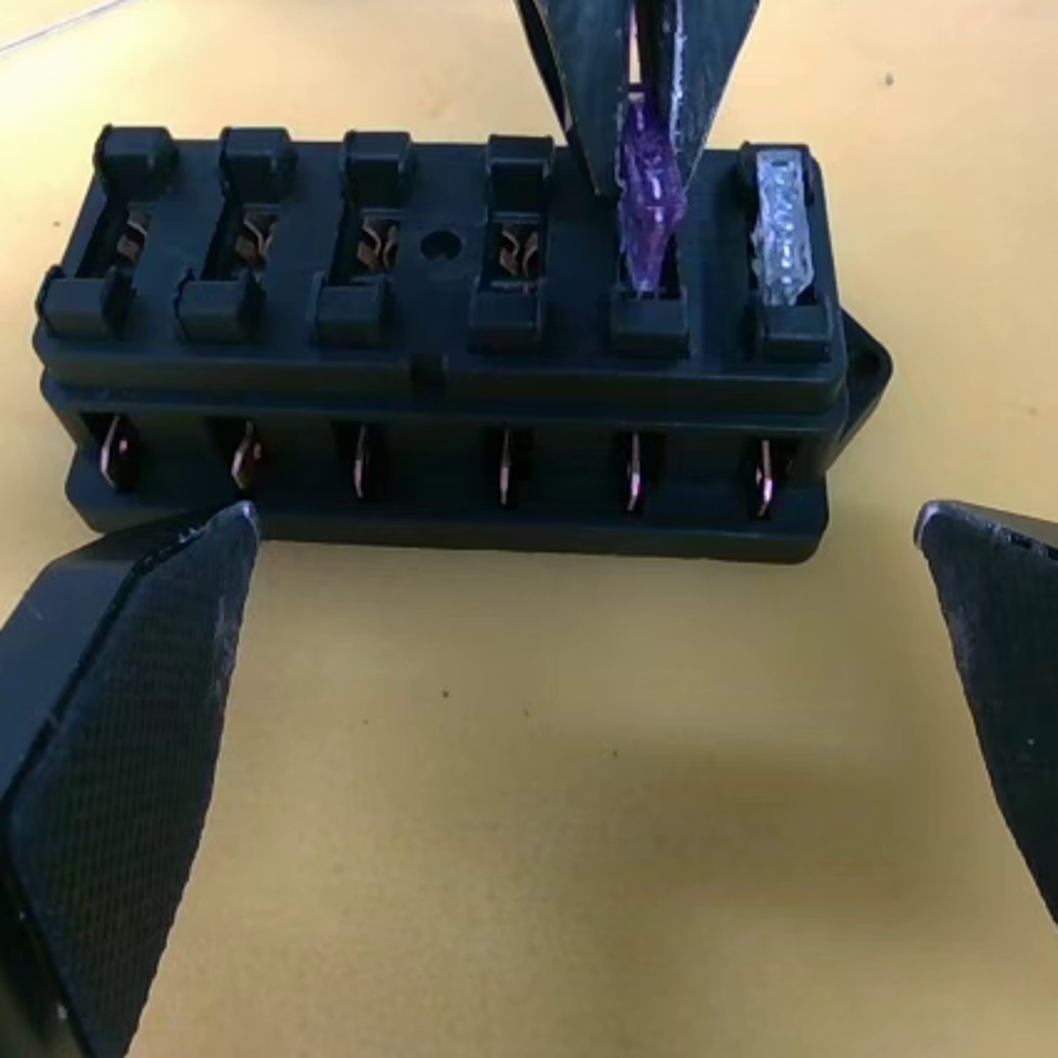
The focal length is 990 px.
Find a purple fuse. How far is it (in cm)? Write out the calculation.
Pixel: (648, 173)
Opposite edges: (652, 108), (652, 292)
Size in the image = 292 - 108 = 184 px
Physical size: about 1.9 cm
Distance = focal length * physical size / size in the image = 990 * 1.9 / 184 = 10.2 cm
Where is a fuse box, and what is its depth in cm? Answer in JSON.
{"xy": [446, 352], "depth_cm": 10.4}
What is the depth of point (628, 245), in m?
0.104
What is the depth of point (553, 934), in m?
0.099
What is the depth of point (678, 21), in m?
0.094
